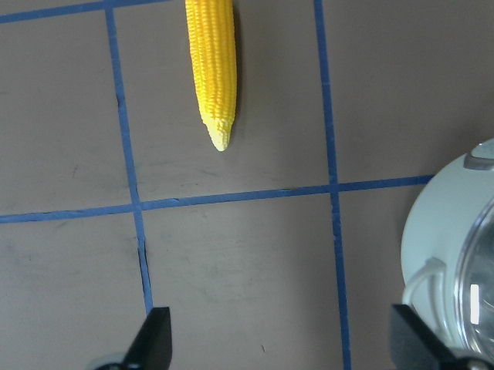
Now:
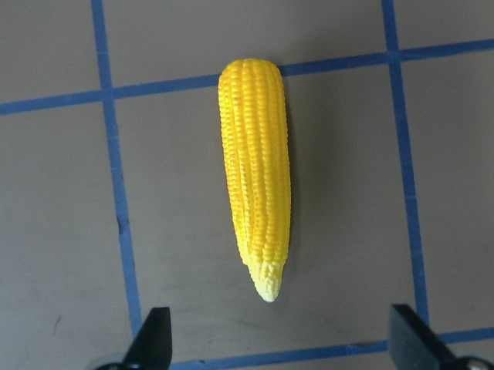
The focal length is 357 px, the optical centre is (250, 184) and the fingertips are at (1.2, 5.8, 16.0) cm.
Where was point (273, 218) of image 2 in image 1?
[222, 86]
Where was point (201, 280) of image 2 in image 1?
[176, 141]
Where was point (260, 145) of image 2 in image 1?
[212, 33]
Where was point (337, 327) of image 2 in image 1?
[272, 177]
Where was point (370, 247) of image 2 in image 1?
[296, 120]
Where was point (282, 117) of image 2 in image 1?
[229, 16]
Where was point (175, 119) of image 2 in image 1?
[157, 22]
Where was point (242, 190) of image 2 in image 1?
[200, 66]
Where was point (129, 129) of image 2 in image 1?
[124, 30]
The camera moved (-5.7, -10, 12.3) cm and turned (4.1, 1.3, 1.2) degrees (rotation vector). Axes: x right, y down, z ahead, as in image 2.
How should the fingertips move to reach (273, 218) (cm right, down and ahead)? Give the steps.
In image 1: (222, 86)
Lens distortion: small
With the camera's turn undone = (222, 86) rotated by (-4.1, -1.3, -1.2) degrees = (213, 113)
Parallax in y = 113 − 218 = -105 px
Pixels from centre = 113 − 184 = -71 px
Depth = (focal length × move down − pixels from centre × move ahead) / parallax = (357 × (-10) − (-71) × 12.3) / (-105) = (-3570 − (-873.3)) / (-105) = -2696.7 / (-105) = 25.7 cm
Right of the camera = (x − centre x) × depth / focal length = (273 − 250) × 25.7 / 357 = 1.7 cm
Down from the camera = (y − centre y) × depth / focal length = (218 − 184) × 25.7 / 357 = 2.4 cm
From the fingertips = (right, down, depth) − fingertips = (1.7, 2.4, 25.7) − (1.2, 5.8, 16.0) = (0.5, -3.4, 9.7) cm
Would the fingertips close on that exact spot? no
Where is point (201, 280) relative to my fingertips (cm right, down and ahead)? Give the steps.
In image 1: (176, 141)
Lens distortion: small
With the camera's turn undone = (176, 141) rotated by (-4.1, -1.3, -1.2) degrees = (167, 168)
Parallax in y = 168 − 280 = -112 px
Pixels from centre = 168 − 184 = -16 px
Depth = (focal length × move down − pixels from centre × move ahead) / parallax = (357 × (-10) − (-16) × 12.3) / (-112) = (-3570 − (-196.8)) / (-112) = -3373.2 / (-112) = 30.1 cm
Right of the camera = (x − centre x) × depth / focal length = (201 − 250) × 30.1 / 357 = -4.1 cm
Down from the camera = (y − centre y) × depth / focal length = (280 − 184) × 30.1 / 357 = 8.1 cm
From the fingertips = (right, down, depth) − fingertips = (-4.1, 8.1, 30.1) − (1.2, 5.8, 16.0) = (-5.3, 2.3, 14.1) cm
Would the fingertips close on that exact spot? no
